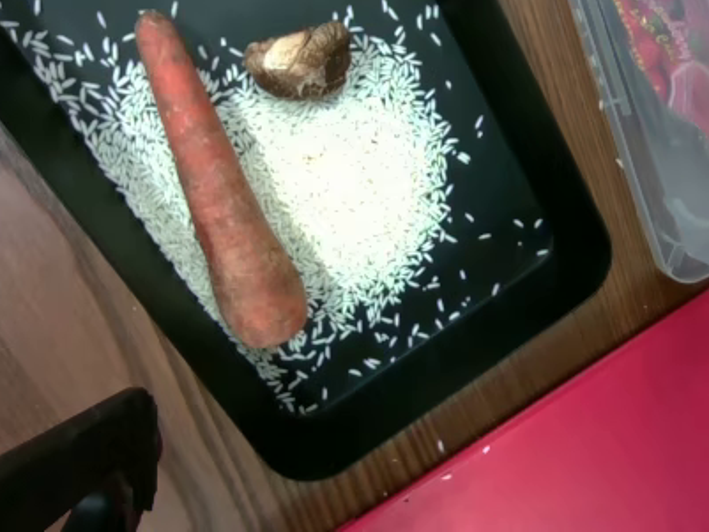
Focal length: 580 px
The brown nut scrap is on the left or the right of the end effector? -> left
Teleop check — nudging the hand 20 cm forward, would it still be short of the brown nut scrap? True or false? -> False.
How far do I shift left or right to line up with the black tray at pixel (312, 444) in cm? Just the number. Use signs: + is right. -> -6.1
how far left or right do the fingers have to go to be in line with the orange-brown carrot-like stick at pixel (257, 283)
Measure in cm. Just the number. Use signs: + is right. -> -7.3
How far ahead along the tool axis is the black tray at pixel (312, 444) from the TCP in cm? Just the number. -> 12.4
How far must you still advance to be level with the orange-brown carrot-like stick in cm? Just the number. -> 12.2
